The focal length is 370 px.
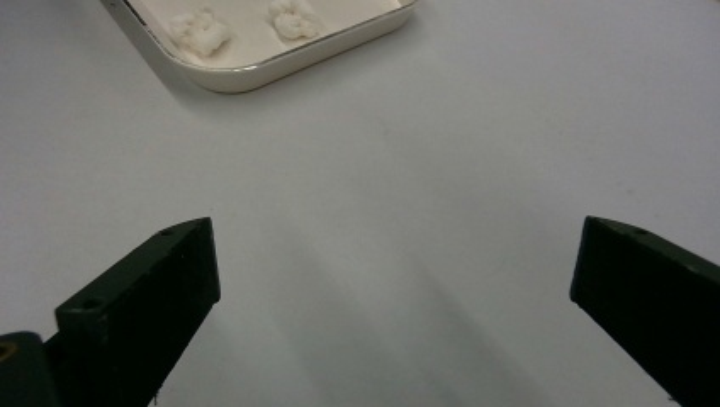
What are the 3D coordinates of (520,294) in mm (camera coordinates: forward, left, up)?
(137, -60, -34)

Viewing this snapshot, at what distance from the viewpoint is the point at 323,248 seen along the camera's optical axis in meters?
0.137

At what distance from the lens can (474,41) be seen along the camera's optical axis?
0.715ft

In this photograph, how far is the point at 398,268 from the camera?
0.136 meters

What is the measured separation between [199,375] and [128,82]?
0.136m

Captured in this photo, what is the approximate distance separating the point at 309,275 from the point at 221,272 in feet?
0.100

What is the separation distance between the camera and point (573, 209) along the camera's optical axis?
6.34 inches

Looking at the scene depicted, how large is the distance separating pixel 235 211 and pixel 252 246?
0.017m

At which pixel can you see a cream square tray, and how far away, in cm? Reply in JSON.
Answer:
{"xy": [255, 77], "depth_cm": 16.4}

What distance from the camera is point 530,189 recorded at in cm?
16.4

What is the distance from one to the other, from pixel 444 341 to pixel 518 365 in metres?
0.026

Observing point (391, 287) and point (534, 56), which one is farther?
point (534, 56)

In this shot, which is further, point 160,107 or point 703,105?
point 703,105

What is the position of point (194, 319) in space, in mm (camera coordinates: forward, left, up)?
(78, 35, -25)

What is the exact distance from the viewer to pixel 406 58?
203mm

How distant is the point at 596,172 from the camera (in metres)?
0.175

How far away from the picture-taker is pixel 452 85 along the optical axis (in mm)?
195

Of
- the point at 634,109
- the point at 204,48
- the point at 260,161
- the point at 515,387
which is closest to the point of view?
the point at 515,387
